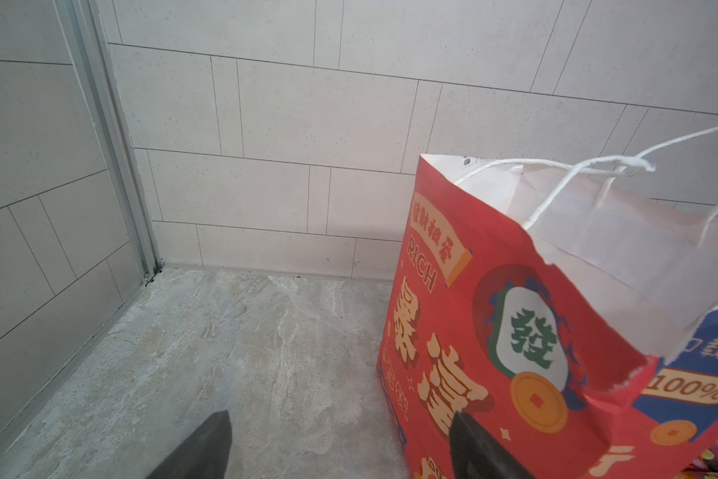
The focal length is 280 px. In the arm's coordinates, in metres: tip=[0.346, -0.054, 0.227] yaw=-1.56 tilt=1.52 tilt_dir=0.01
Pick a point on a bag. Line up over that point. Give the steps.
Bag: pixel (495, 344)
Going straight down, the gripper lands: below the image
Error right in the image ≈ 0.088 m
Error up in the image ≈ 0.055 m
Image right, in the arm's axes = (cos(yaw), sin(yaw)) = (cos(-1.56), sin(-1.56)) = (0.011, -1.000)
Image up, in the arm's axes = (-sin(yaw), cos(yaw)) = (1.000, 0.011)
Move = error right × image right + error up × image up = 0.088 × (0.011, -1.000) + 0.055 × (1.000, 0.011) = (0.056, -0.087) m
New position = tip + move = (0.346, -0.054) + (0.056, -0.087) = (0.402, -0.141) m
Distance to move = √(0.056² + (-0.087)²) = 0.103 m
Lined up to begin with (within 0.02 m)? 0.103 ≥ 0.02, so no
